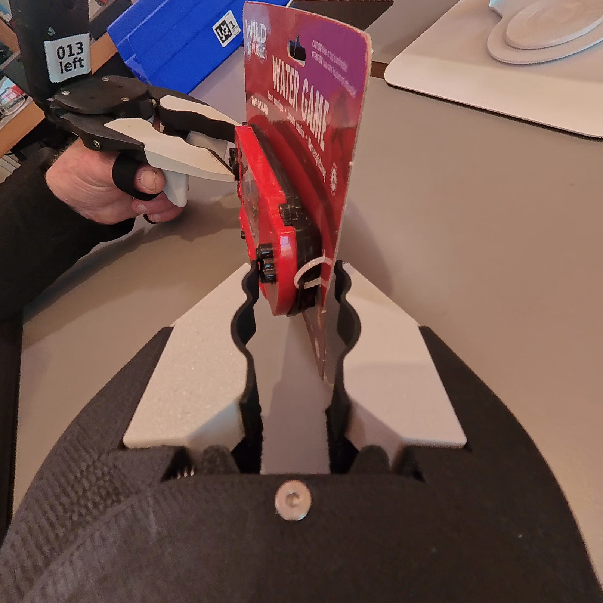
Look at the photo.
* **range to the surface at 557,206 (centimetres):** 17.5
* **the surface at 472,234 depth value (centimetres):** 19.0
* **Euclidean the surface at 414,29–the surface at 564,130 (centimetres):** 22.1
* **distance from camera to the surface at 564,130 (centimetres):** 19.3
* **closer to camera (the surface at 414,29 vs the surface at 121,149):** surface at 121,149
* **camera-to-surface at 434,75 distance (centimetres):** 26.3
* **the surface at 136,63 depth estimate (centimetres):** 54.1
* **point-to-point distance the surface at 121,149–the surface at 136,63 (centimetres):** 49.1
